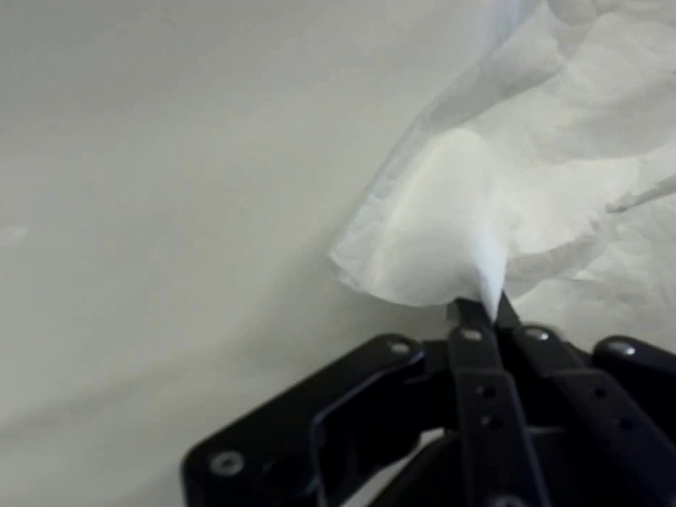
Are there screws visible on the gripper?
Yes, several screws can be seen on the gripper.
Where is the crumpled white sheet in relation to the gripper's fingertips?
Part of the crumpled white sheet is between the gripper's fingertips.
Say which is nearer to the lens: point (396, 27) or point (153, 84).
point (153, 84)
how far past point (279, 403) is point (327, 260), depth-wise
139 mm
The napkin seen at (579, 161) and point (612, 320): distance?
59 mm
Point (383, 136) is how far from the camera?
246 mm
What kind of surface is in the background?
A plain, smooth, whitish surface.
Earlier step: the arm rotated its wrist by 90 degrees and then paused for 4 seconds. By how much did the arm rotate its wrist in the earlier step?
The arm rotated its wrist by 90 degrees.
